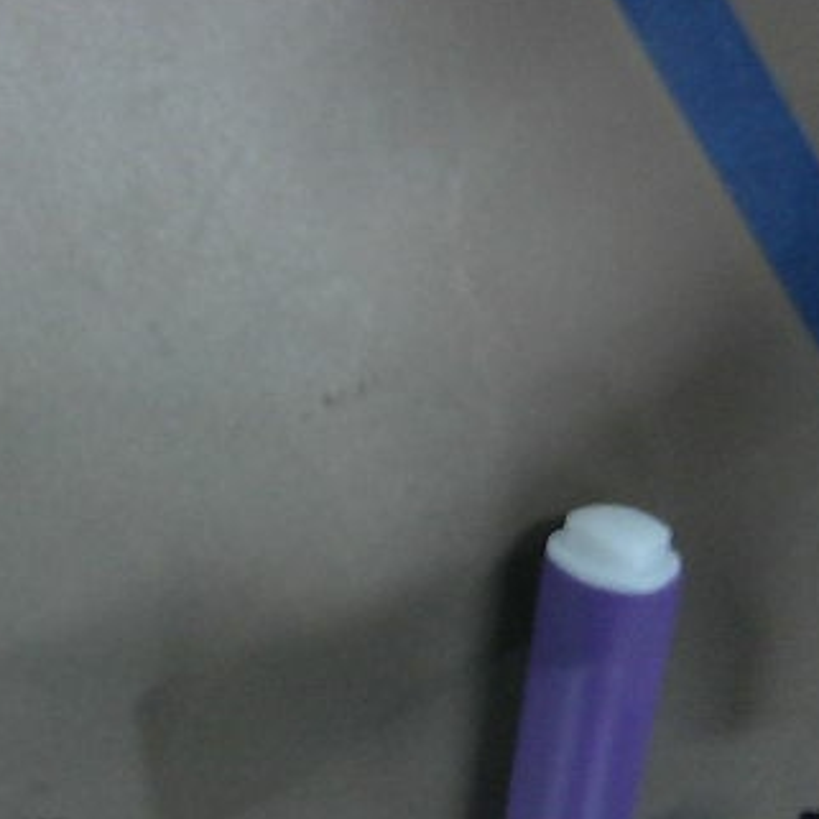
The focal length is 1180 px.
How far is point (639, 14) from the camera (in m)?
0.131
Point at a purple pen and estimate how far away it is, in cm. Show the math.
Location: (608, 605)
Edges: (515, 760), (641, 780)
Span in pixels = √((641 - 515)² + (780 - 760)²) = 128 px
True span ≈ 1.6 cm
Distance = focal length × true span / span in pixels = 1180 × 1.6 / 128 = 14.8 cm
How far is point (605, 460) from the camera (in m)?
0.145
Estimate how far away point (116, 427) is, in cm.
14.8
